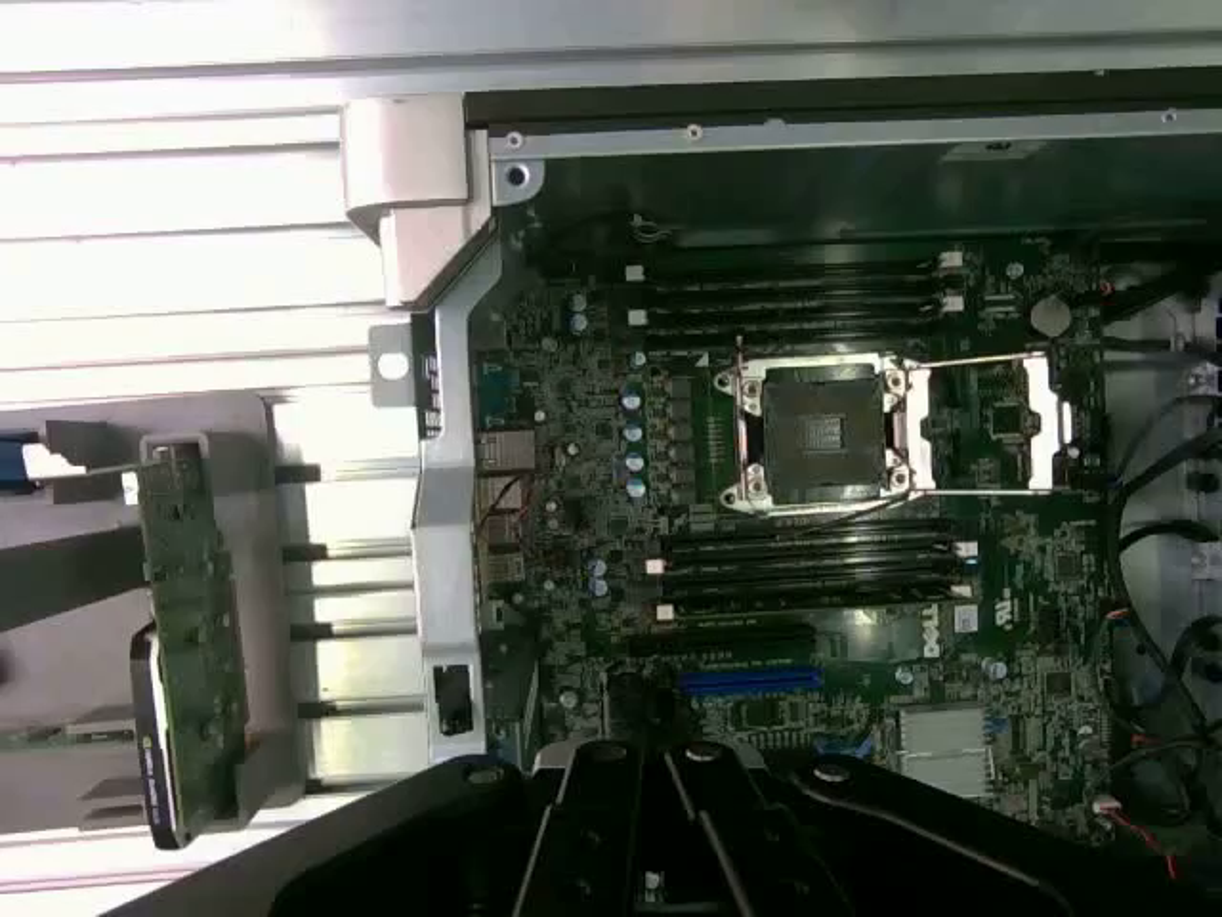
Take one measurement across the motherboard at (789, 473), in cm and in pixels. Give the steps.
Physical span ≈ 24.3 cm
Edge pixels: (786, 253), (793, 756)
Span in pixels = √((793 - 786)² + (756 - 253)²) = 503 px
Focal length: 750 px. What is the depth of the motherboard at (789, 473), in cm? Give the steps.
Depth = focal length × physical span / span in pixels = 750 × 24.3 / 503 = 36.2 cm
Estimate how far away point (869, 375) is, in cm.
35.9
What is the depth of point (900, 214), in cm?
32.2
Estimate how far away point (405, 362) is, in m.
0.22
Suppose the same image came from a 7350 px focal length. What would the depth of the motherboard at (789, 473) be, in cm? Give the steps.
Depth = focal length × physical span / span in pixels = 7350 × 24.3 / 503 = 355.1 cm
